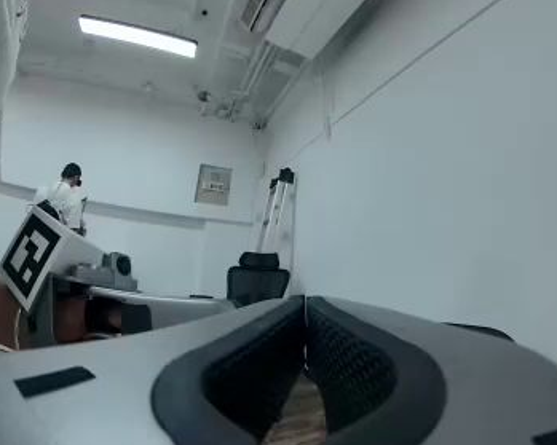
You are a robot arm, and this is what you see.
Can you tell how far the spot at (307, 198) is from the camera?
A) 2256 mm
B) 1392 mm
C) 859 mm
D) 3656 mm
A
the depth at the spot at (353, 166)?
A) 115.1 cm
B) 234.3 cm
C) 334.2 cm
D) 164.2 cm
D
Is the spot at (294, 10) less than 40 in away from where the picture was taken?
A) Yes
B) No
B
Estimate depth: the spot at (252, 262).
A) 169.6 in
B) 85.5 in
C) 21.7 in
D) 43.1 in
B
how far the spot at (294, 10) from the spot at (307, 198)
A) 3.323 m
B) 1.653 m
B
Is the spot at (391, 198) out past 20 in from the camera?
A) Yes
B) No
A
